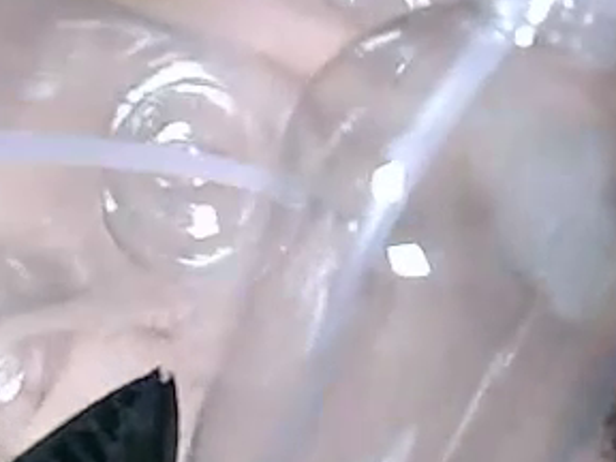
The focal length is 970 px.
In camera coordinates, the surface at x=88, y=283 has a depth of 16.4 centimeters.
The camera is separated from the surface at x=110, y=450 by 11.1 centimeters.
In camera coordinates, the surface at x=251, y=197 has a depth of 15.3 centimeters.
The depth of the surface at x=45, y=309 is 16.7 centimeters.
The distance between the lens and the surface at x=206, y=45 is 15.5 centimeters.
